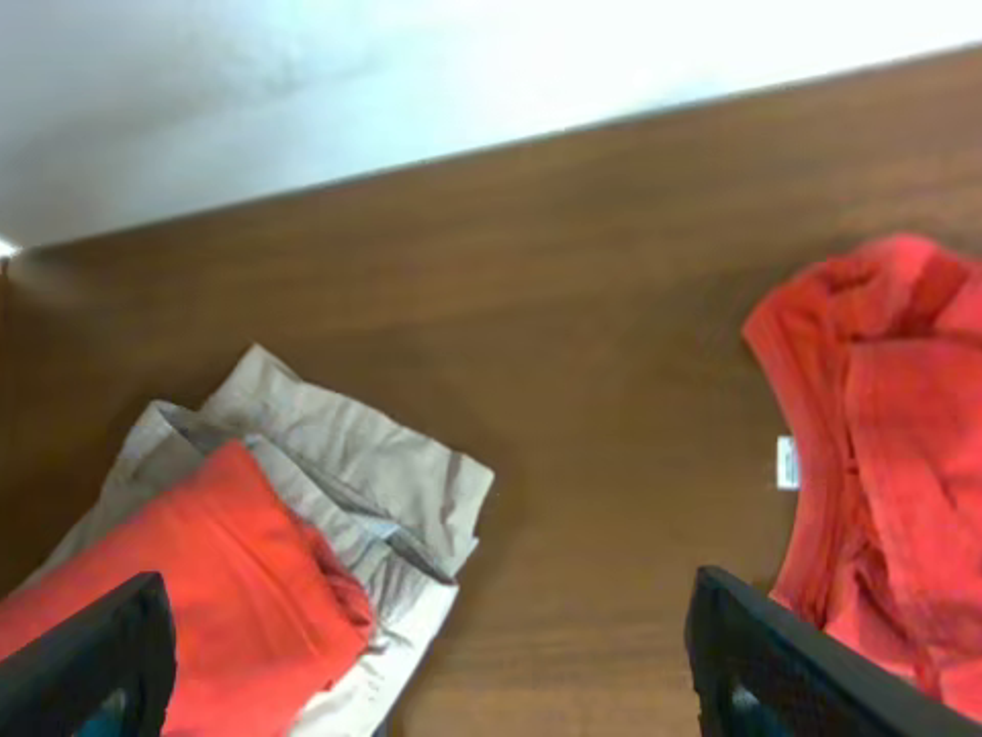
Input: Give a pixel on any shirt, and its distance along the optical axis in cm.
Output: (964, 471), 37.4 centimetres
